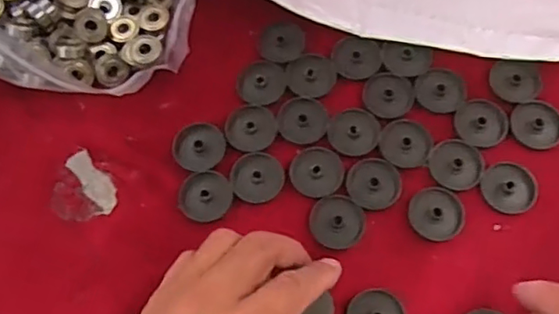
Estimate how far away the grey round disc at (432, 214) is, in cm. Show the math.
Edges: (407, 214), (464, 214)
Physical size ~ 3.5 cm
Apparent size = 464 - 407 = 57 px
Focal length ~ 600 px
Depth = focal length * physical size / apparent size = 600 * 3.5 / 57 = 36.8 cm
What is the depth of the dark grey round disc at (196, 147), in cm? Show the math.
Edges: (171, 147), (226, 147)
Physical size ~ 3.5 cm
Apparent size = 226 - 171 = 55 px
Depth = focal length * physical size / apparent size = 600 * 3.5 / 55 = 38.2 cm
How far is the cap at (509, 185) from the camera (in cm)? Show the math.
Edges: (479, 187), (538, 187)
Physical size ~ 3.6 cm
Apparent size = 538 - 479 = 59 px
Depth = focal length * physical size / apparent size = 600 * 3.6 / 59 = 36.6 cm
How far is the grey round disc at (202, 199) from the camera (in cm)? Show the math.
Edges: (178, 196), (233, 196)
Physical size ~ 3.4 cm
Apparent size = 233 - 178 = 55 px
Depth = focal length * physical size / apparent size = 600 * 3.4 / 55 = 37.1 cm
